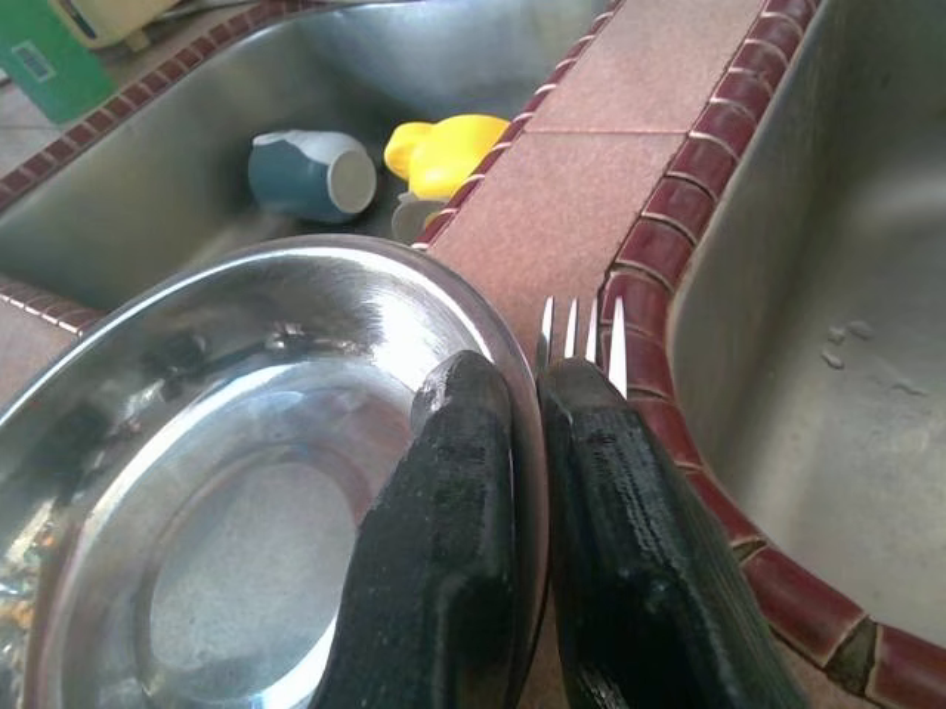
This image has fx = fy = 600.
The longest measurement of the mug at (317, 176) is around 11 cm.
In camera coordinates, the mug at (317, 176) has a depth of 49 cm.
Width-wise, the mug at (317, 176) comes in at 7 cm.
